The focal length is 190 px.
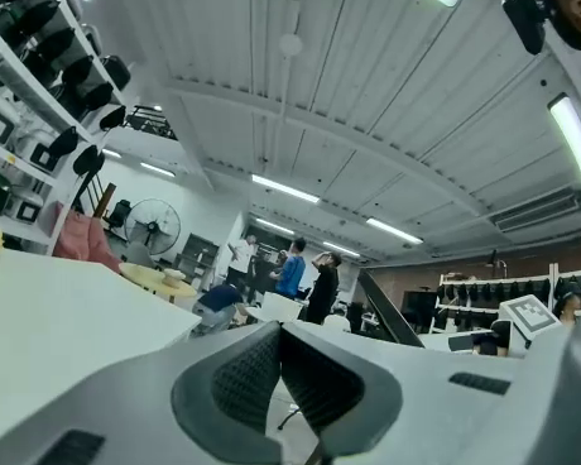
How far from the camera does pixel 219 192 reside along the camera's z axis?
430.1 centimetres

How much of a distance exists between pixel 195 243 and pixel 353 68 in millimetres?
4276

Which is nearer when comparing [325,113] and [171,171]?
[325,113]

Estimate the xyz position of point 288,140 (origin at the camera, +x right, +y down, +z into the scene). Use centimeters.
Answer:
(-1.5, -132.3, 258.6)

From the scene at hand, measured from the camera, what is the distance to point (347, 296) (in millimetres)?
5224

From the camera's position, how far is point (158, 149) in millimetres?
3789

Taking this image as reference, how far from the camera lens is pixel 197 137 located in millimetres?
3072

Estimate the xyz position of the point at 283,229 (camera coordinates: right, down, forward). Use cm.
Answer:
(-17.1, -8.0, 472.4)

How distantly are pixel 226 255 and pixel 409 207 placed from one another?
3932 millimetres

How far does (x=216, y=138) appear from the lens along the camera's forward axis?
2.985 m

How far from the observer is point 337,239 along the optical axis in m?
5.025

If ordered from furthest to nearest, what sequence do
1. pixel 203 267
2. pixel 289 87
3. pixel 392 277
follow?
1. pixel 392 277
2. pixel 203 267
3. pixel 289 87

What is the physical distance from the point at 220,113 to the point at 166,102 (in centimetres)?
78.1

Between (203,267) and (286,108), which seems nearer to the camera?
(286,108)

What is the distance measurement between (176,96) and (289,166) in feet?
6.857

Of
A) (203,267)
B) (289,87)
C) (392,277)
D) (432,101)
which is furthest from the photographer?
(392,277)

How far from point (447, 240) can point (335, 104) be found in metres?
3.773

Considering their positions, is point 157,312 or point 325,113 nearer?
point 157,312

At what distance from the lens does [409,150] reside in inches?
79.09

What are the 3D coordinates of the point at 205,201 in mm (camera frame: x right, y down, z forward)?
(-2020, -740, 4223)

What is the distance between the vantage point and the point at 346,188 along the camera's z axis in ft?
10.809

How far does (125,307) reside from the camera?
1.567 feet

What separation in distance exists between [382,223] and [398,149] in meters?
1.448
